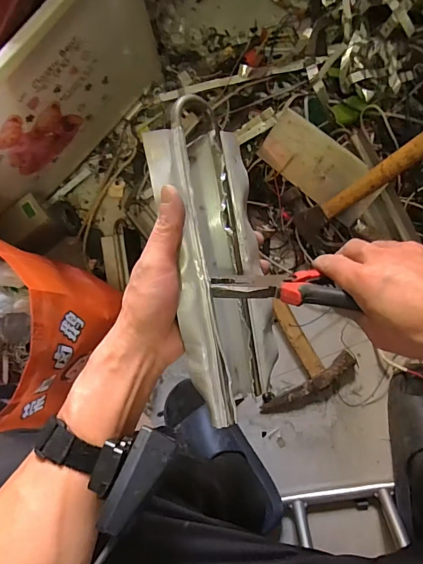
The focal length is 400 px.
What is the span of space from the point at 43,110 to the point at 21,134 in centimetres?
5.2

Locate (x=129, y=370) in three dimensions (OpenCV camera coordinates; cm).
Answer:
(-6.3, 6.9, 30.9)

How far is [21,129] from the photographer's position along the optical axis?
61.6 centimetres

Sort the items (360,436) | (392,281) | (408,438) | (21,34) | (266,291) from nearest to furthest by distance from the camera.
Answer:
(392,281), (266,291), (21,34), (408,438), (360,436)

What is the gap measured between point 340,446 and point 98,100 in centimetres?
73.9

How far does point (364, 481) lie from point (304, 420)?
0.135 metres

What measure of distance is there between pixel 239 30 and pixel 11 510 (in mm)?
910

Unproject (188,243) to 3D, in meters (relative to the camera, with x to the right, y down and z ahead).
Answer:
(-0.019, -0.031, 0.327)

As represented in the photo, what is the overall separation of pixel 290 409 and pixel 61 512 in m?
0.496

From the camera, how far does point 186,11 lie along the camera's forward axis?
840 mm

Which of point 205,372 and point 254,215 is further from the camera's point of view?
point 254,215

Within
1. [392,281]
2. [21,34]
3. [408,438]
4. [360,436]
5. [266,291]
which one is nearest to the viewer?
[392,281]

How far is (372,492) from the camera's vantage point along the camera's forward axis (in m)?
0.657

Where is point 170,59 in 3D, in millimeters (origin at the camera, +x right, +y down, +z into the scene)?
(-89, -483, 862)

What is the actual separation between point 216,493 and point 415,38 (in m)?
0.834

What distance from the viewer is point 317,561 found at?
1.167 ft

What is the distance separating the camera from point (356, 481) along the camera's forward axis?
0.668 meters

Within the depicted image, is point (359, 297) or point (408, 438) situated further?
point (408, 438)

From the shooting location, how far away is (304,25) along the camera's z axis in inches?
31.69

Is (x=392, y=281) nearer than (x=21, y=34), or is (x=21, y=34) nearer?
(x=392, y=281)

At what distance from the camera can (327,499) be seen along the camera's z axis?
0.665 m

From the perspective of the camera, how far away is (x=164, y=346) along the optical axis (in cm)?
32.6

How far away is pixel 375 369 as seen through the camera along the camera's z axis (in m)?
0.686
